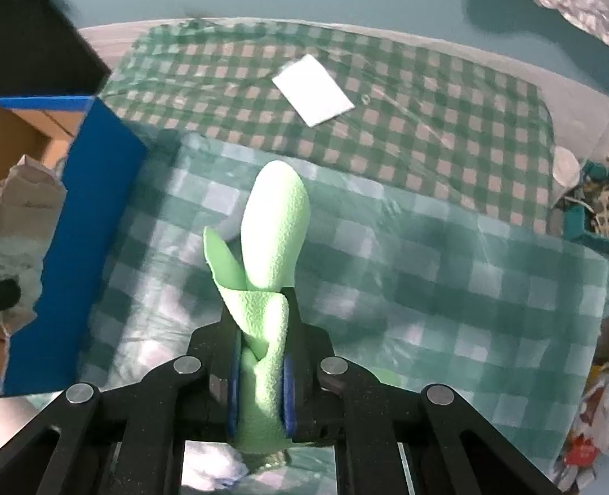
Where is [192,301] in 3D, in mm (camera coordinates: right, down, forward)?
(-106, 53, 319)

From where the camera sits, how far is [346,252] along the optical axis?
31.7 cm

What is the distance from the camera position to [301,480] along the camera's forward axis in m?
0.270

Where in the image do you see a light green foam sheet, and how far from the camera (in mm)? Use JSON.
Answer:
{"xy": [273, 241], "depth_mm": 113}

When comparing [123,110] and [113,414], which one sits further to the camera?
[123,110]

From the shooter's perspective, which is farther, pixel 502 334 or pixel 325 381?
pixel 502 334

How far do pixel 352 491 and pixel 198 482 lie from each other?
250 mm

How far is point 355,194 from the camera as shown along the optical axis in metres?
0.329

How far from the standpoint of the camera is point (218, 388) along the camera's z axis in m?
0.071

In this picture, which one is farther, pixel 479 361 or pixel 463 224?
pixel 463 224

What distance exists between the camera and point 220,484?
233mm

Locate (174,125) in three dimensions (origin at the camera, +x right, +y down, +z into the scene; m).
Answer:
(-0.314, -0.297, 0.770)

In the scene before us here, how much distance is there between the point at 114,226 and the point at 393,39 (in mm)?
736

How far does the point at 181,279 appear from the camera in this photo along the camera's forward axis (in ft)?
1.068

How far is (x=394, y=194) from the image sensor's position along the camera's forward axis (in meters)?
0.324

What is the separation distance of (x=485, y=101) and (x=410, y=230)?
1.896ft

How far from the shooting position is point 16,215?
143 millimetres

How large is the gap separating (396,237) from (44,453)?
306mm
